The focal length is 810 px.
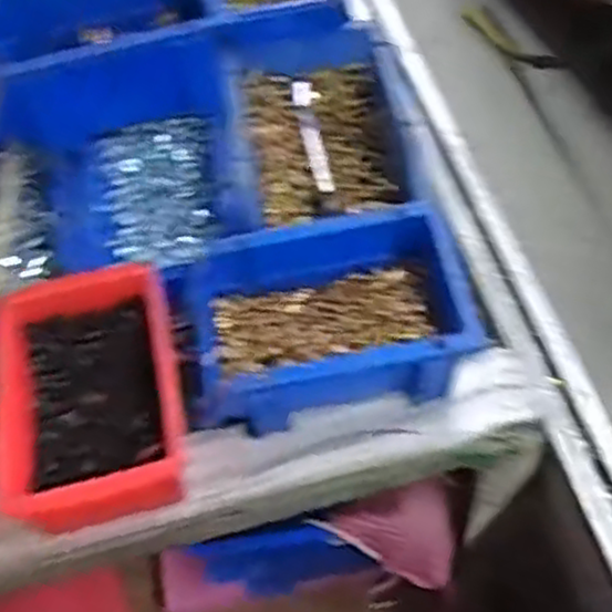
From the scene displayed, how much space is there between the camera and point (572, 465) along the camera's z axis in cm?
49.1

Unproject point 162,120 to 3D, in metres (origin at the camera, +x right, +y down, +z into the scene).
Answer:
(-0.101, -0.131, 0.567)

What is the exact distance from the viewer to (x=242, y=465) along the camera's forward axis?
0.481 meters

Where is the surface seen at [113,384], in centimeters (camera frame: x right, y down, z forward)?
(-12.1, 4.9, 51.7)

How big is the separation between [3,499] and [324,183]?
27.9 centimetres

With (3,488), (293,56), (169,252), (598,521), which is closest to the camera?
(3,488)

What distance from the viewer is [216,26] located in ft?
1.726

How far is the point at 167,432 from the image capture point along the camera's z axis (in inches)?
17.55

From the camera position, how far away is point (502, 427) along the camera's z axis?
1.571 feet

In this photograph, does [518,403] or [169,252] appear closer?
[518,403]

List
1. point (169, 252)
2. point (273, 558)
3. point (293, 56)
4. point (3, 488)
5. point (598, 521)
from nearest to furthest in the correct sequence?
1. point (3, 488)
2. point (598, 521)
3. point (169, 252)
4. point (293, 56)
5. point (273, 558)

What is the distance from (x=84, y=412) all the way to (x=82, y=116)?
19.0cm

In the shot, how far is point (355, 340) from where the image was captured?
492 mm

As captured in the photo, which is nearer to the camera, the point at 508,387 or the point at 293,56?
the point at 508,387

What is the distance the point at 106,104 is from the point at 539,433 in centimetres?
34.8

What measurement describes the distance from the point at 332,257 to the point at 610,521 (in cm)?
22.6

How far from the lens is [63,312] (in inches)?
20.28

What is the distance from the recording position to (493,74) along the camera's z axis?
0.706 m

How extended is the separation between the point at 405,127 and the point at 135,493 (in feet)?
0.921

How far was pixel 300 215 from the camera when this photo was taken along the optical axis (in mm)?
542

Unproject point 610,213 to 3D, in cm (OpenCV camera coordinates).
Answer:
(23.1, -7.1, 61.0)

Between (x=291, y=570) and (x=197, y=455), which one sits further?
(x=291, y=570)

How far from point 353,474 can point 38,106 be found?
0.297m
